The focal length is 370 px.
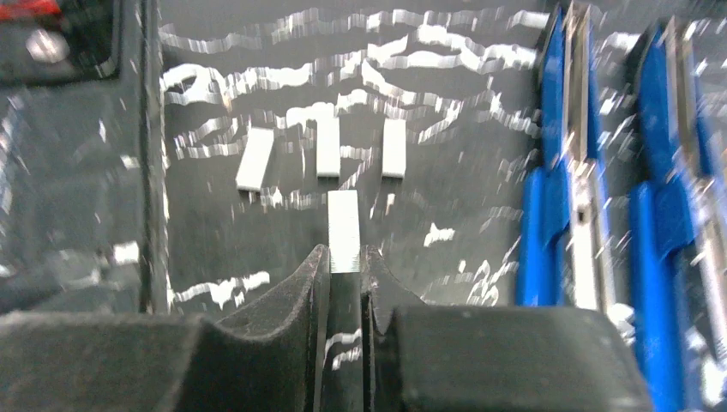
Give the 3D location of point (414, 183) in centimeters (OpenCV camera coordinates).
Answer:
(2.8, -1.5, 20.5)

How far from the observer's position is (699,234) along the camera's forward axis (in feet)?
0.572

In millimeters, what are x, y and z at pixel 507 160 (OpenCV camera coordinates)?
(84, -29, 219)

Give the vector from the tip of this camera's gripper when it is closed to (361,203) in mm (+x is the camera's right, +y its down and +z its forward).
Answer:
(6, -21, 46)

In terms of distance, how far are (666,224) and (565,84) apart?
3.73 inches

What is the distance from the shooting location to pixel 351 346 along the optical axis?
6.37 inches

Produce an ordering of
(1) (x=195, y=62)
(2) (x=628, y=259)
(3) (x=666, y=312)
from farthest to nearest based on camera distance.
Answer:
(1) (x=195, y=62)
(2) (x=628, y=259)
(3) (x=666, y=312)

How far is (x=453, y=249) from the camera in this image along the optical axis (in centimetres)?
18.8

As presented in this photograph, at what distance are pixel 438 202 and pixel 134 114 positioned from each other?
181 mm

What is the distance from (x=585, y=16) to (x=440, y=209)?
175 mm

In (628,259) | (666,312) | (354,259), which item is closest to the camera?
(354,259)

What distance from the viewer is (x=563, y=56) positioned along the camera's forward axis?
9.09 inches

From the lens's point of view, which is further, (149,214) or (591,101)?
(591,101)

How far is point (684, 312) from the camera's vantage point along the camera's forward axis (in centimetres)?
16.8

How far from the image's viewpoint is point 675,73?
0.756 ft

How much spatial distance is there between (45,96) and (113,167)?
0.068 metres

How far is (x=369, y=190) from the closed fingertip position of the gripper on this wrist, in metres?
0.059

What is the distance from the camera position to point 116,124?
0.208m

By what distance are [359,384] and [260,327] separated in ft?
0.331

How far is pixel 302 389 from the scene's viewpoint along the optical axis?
0.075 metres

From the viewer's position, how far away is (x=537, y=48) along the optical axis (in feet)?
0.887

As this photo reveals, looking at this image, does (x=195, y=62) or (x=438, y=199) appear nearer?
(x=438, y=199)

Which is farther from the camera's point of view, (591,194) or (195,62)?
(195,62)

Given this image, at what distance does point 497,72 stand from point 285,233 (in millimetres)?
182

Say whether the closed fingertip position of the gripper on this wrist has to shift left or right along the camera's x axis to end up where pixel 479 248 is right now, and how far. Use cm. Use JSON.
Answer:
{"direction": "right", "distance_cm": 6.7}

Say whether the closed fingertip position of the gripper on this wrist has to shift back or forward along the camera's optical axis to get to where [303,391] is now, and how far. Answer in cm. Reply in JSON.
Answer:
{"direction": "back", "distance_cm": 7.2}

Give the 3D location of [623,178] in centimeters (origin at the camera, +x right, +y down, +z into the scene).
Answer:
(15.6, -1.9, 22.1)
